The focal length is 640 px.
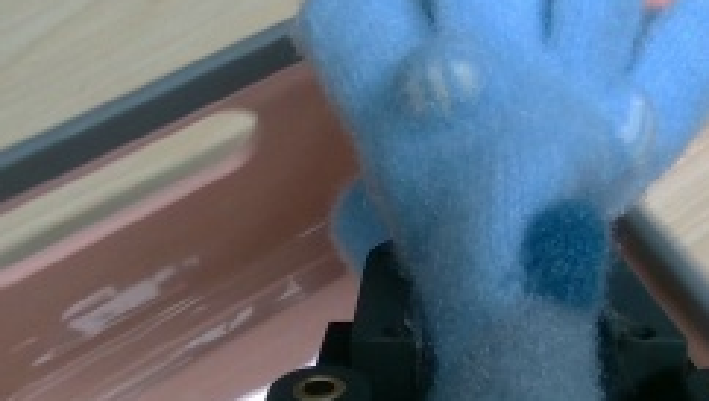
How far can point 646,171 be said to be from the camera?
0.306 ft

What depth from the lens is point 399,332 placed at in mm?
81

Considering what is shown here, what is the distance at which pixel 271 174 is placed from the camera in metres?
0.192

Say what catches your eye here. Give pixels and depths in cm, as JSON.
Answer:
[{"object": "small blue glove", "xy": [517, 147], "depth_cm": 8.5}]

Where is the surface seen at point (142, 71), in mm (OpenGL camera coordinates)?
(-85, 52, -275)

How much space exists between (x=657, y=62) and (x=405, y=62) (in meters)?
0.041

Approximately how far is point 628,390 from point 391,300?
0.034m

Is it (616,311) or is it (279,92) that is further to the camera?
(279,92)

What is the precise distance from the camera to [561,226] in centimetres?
8.1

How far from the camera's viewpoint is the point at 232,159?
7.30 inches

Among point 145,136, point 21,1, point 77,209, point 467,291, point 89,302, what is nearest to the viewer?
point 467,291

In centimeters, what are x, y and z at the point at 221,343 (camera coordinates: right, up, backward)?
(-4.4, -4.8, -21.5)

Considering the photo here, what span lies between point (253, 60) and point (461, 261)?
0.093 metres

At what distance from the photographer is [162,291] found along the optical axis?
0.671ft

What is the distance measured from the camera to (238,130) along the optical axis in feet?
0.848

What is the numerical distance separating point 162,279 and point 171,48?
119 millimetres

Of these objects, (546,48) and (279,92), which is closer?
(546,48)

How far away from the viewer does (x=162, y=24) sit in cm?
28.7
